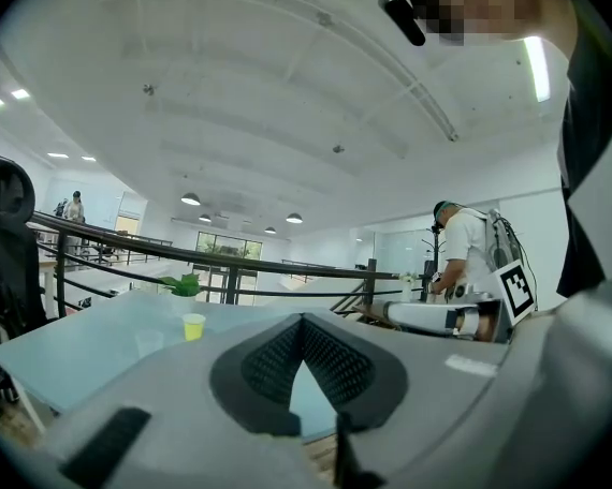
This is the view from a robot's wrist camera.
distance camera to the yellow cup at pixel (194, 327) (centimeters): 40.6
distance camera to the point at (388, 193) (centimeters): 384.6
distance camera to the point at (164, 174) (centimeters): 410.3
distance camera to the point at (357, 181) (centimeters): 468.3
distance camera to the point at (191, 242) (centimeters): 586.4
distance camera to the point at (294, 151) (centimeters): 368.5
